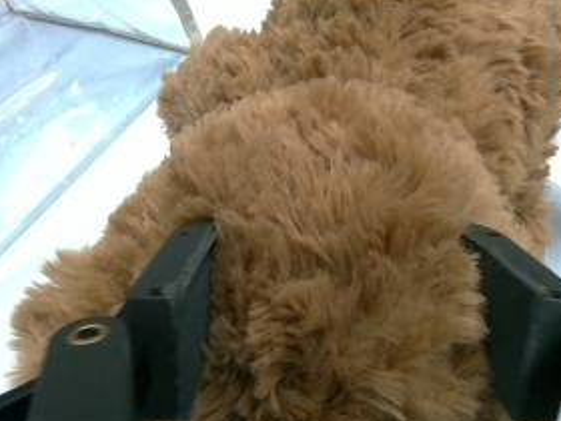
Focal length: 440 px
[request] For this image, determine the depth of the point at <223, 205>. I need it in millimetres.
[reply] 87 mm
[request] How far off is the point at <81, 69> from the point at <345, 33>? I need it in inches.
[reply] 11.2 in
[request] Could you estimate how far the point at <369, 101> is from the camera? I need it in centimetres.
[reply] 9.4 cm
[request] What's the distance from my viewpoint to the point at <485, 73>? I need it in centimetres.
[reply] 10.8 cm
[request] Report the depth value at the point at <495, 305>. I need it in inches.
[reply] 2.9 in
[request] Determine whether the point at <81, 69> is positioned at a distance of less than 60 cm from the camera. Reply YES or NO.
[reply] YES
